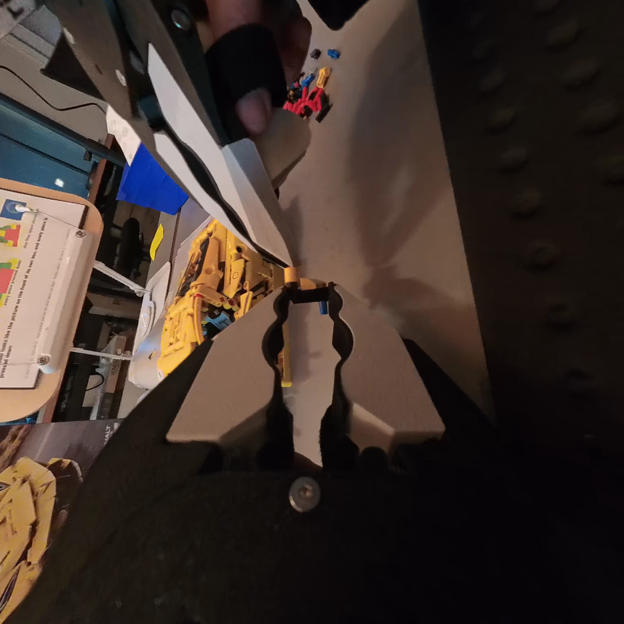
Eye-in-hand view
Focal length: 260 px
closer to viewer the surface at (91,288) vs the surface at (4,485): the surface at (4,485)
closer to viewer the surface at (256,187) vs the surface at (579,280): the surface at (579,280)
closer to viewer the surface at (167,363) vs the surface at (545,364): the surface at (545,364)
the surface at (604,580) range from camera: 70 millimetres
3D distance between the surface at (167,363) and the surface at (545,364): 227 millimetres
